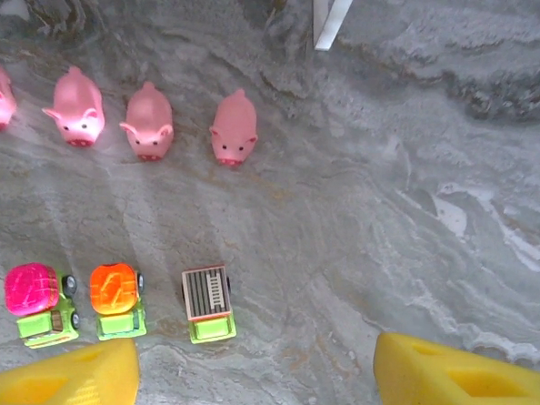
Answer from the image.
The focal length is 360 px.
A tray lid slides in from the camera's right side. Which is hidden last: the orange-topped car located at <117, 284> or the striped-top car located at <206, 288>?
Answer:
the orange-topped car
To slide the orange-topped car located at <117, 284> toward the centre of the photo, which side of it should I push, left or right?
Answer:
left
